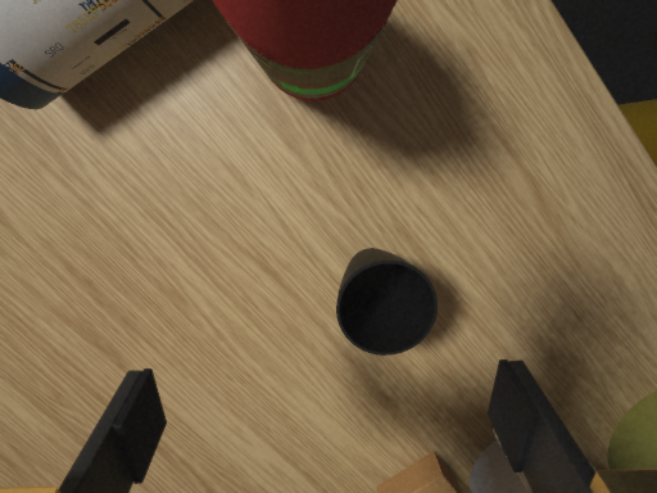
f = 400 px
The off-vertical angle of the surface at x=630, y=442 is 0 deg.
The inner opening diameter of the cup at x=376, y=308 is 1.8 inches.
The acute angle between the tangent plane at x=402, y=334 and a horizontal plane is 83 deg.
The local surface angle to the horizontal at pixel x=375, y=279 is 0 deg.
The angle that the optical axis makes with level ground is 76 deg.
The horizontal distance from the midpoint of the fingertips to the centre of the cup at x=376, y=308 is 1.2 inches.
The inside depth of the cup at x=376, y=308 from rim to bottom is 2.2 inches.
